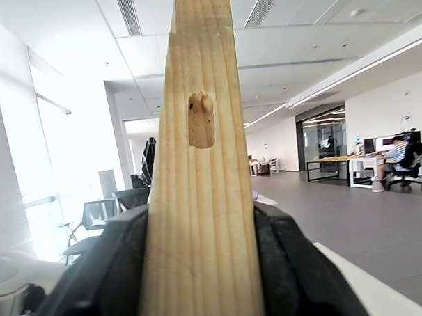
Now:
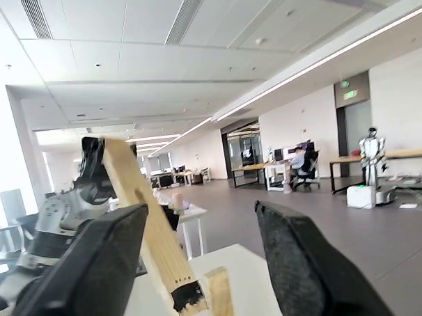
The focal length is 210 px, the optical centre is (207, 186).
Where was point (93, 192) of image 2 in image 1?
moved
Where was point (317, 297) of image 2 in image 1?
on the gripper
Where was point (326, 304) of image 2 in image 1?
on the gripper
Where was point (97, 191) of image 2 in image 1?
moved
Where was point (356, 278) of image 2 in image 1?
on the gripper
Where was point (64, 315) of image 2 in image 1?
on the gripper
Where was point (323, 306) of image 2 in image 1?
on the gripper
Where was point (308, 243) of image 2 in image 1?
on the gripper
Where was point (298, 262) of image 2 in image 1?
on the gripper
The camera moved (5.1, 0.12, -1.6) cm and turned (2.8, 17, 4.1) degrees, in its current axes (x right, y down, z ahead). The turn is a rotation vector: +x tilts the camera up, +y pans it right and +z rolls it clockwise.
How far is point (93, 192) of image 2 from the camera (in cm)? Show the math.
Match in image 1: it moved, so can't triangulate
Depth: about 28.0 cm
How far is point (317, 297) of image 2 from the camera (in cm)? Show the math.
Match in image 1: it moves with the camera, so can't triangulate
Depth: about 5.6 cm
